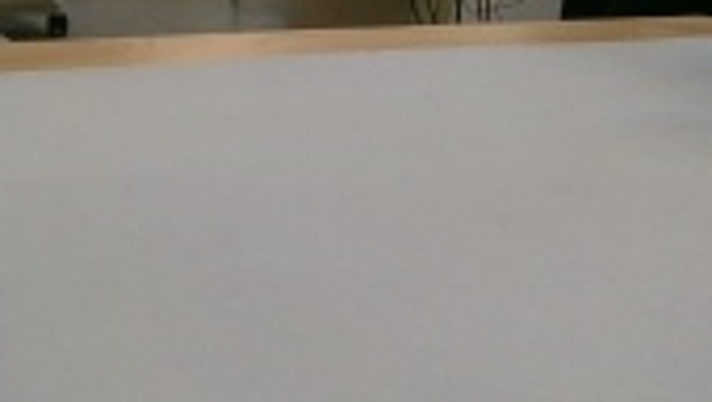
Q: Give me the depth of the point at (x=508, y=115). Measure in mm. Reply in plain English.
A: By my estimate, the point at (x=508, y=115) is 441 mm from the camera.
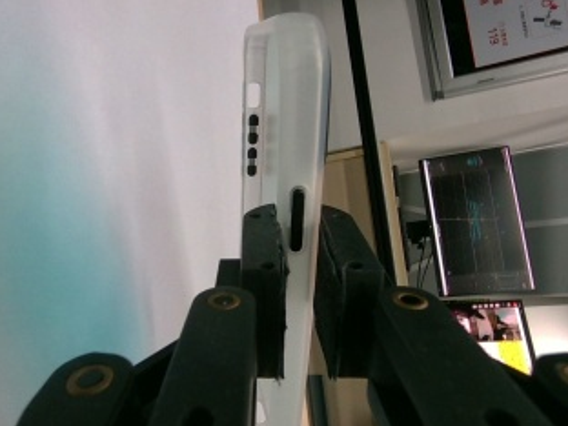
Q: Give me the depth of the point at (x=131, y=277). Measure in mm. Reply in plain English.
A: By my estimate, the point at (x=131, y=277) is 186 mm from the camera.
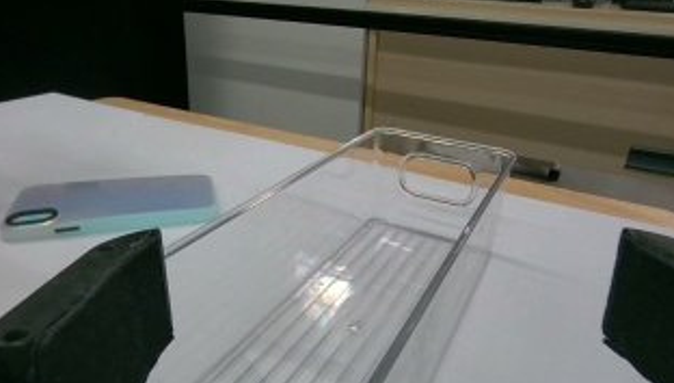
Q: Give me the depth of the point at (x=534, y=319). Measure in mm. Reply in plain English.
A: By my estimate, the point at (x=534, y=319) is 259 mm from the camera.
